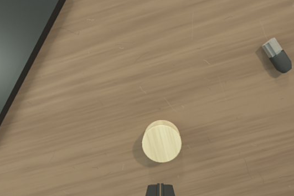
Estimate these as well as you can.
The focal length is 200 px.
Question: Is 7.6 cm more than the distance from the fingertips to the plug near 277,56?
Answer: no

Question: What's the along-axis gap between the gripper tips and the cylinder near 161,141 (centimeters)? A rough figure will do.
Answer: That'd be 9 cm.

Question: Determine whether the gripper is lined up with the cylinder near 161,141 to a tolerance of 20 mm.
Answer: no

